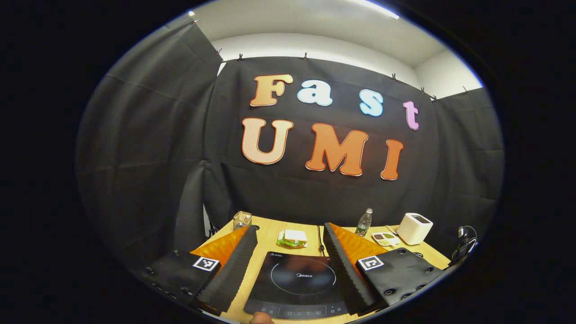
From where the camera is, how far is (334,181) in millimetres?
752

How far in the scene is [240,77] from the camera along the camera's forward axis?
0.73 meters

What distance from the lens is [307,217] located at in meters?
0.79

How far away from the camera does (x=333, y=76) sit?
2.291 feet

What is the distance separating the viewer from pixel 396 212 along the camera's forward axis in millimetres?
760

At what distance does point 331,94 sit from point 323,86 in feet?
0.25

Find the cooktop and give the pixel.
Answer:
(274,288)

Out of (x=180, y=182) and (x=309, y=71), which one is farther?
(x=309, y=71)

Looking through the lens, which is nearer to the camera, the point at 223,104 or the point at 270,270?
the point at 270,270

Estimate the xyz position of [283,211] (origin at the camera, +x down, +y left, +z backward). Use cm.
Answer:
(29.6, 3.0, -78.9)

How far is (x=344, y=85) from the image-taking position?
2.291 ft

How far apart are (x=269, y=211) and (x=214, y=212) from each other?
0.36 m

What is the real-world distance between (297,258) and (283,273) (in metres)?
0.10

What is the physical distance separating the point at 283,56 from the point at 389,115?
0.82 metres

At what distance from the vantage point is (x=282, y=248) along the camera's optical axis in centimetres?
48.2

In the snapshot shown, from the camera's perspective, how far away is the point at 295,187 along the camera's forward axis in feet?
2.52

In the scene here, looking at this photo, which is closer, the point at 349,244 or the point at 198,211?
the point at 349,244

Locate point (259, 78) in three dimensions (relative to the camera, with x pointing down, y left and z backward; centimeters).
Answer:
(-61.0, 17.5, -71.9)
